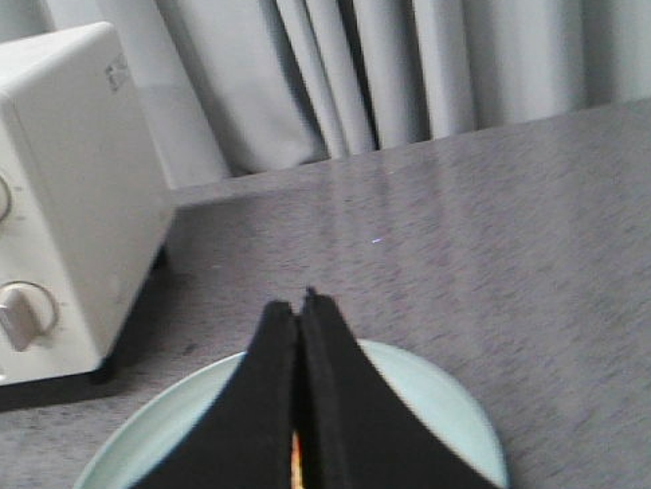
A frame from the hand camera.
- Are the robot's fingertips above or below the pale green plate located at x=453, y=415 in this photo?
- above
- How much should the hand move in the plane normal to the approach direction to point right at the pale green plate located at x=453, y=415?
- right by 71 millimetres, then down by 146 millimetres
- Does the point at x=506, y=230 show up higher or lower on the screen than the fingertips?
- higher
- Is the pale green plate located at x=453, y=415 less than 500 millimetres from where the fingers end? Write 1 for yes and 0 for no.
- 1
